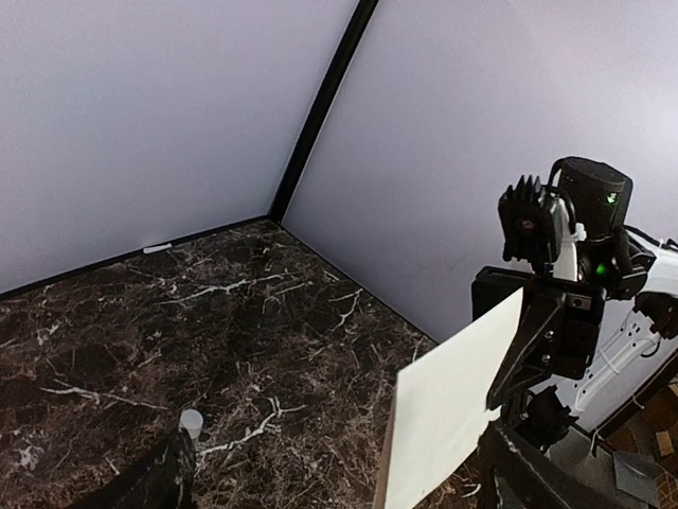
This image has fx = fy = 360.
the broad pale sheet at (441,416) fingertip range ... 7.4 centimeters
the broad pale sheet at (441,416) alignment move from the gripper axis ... right by 4.7 centimeters, down by 3.8 centimeters
